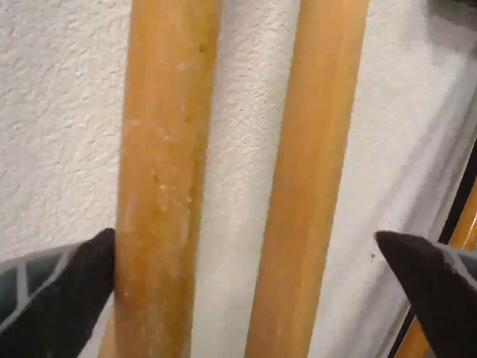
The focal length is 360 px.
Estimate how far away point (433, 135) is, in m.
0.414
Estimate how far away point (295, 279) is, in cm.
15.3
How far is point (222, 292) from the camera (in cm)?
29.3
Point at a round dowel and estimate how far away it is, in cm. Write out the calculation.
Location: (304, 135)
Endpoints: (279, 138), (346, 148)
Apparent size = sqrt((346 - 279)^2 + (148 - 138)^2) = 68 px
Physical size ≈ 2.9 cm
Depth = focal length * physical size / apparent size = 360 * 2.9 / 68 = 15.4 cm
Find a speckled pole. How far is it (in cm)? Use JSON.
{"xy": [164, 135], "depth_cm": 8.4}
